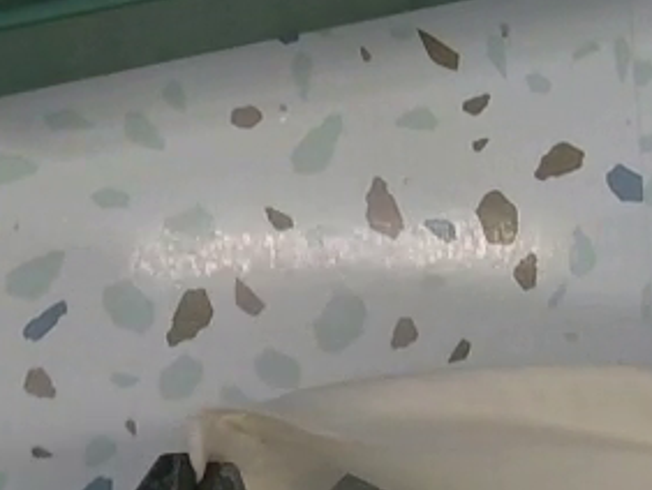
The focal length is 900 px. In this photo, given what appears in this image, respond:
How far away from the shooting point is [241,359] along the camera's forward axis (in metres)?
0.29

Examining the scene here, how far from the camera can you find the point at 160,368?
0.28 m

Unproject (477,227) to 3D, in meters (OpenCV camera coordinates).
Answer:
(0.051, -0.005, 0.315)

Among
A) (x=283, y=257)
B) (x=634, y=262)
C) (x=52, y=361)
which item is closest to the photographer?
(x=52, y=361)

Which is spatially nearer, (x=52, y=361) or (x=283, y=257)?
(x=52, y=361)

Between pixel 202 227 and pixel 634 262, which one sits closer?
pixel 202 227

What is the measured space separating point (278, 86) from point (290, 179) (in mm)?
31

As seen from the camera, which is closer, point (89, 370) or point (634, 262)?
point (89, 370)

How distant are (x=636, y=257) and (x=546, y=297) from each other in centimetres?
3.7

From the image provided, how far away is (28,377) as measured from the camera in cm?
27.5

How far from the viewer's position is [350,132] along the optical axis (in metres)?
0.31

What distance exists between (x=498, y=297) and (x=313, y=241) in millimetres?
67

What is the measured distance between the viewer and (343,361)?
299mm

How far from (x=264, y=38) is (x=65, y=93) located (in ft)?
0.22

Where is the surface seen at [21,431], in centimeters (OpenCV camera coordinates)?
(-9.6, 5.8, 27.3)

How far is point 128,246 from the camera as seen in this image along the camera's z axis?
288 millimetres

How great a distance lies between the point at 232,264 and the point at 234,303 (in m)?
0.01

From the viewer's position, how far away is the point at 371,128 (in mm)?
311

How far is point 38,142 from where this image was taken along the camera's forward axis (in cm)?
28.5

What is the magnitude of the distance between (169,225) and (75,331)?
46mm

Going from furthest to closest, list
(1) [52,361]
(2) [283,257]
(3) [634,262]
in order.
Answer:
1. (3) [634,262]
2. (2) [283,257]
3. (1) [52,361]

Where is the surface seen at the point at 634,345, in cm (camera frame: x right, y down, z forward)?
(10.7, 3.6, 32.3)

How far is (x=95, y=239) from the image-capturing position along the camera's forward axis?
28.6 cm
